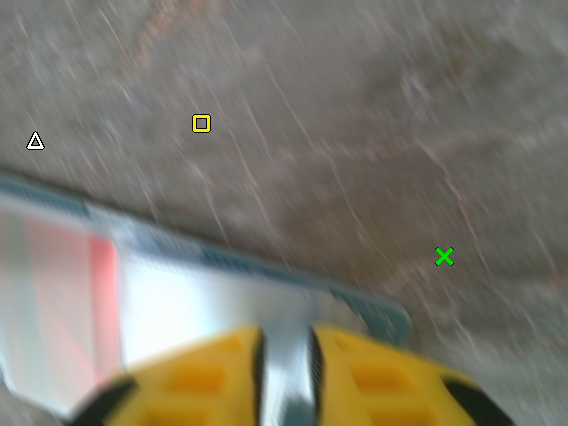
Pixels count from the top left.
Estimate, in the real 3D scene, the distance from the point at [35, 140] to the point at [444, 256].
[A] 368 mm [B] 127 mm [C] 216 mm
[B]
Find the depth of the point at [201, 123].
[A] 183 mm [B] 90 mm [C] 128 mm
[B]
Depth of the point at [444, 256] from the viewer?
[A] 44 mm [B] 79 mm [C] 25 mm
[B]
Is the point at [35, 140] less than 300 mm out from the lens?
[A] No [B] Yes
[B]
